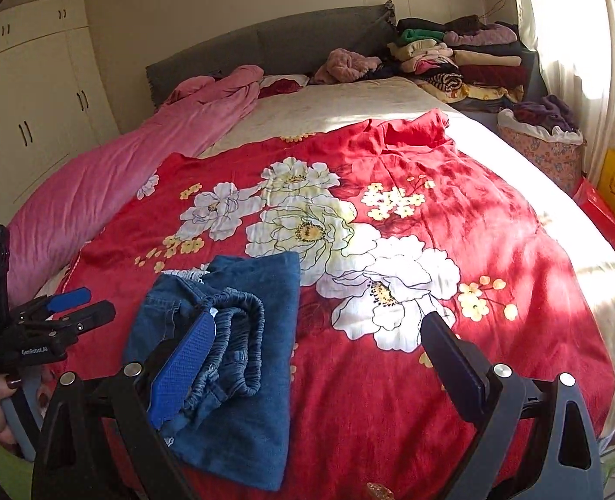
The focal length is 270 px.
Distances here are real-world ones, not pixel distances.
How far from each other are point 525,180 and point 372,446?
1.580 ft

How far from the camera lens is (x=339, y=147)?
0.512 m

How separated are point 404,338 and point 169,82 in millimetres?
2503

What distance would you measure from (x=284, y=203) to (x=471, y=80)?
5.241 ft

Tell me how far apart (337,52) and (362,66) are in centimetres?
19.7

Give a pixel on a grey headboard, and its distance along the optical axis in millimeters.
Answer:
(303,39), 1528 millimeters

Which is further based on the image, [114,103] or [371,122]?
[114,103]

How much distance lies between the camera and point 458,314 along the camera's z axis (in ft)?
0.700

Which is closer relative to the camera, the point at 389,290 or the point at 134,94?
the point at 389,290

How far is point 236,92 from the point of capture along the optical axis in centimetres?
130.5

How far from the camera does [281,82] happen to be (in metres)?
1.514

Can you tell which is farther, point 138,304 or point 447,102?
point 447,102

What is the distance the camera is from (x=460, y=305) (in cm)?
21.9

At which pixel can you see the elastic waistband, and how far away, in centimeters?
(242, 338), 21.7 centimeters

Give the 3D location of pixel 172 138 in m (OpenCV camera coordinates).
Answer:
(-0.447, -0.359, 0.732)

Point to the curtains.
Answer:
(567, 43)

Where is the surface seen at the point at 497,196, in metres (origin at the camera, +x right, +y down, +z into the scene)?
(0.265, -0.073, 0.298)

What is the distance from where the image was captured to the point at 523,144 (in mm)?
967

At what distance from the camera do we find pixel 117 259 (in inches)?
16.28

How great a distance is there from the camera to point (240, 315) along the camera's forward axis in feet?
0.757
